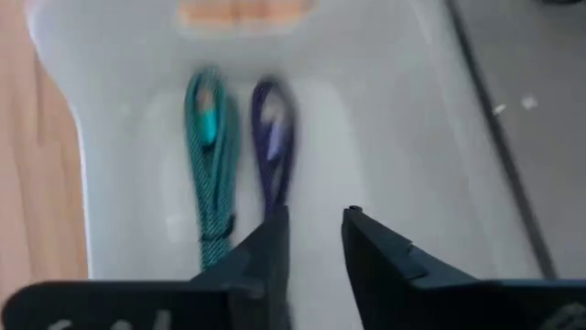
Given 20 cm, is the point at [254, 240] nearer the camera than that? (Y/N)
Y.

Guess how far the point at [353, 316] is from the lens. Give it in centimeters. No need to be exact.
Around 16 cm.

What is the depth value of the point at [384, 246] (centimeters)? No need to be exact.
Around 7 cm.

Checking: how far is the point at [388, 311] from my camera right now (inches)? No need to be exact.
Around 3 in.

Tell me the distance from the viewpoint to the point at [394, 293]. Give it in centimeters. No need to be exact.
Around 6 cm.

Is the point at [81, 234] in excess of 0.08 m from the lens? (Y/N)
Y.

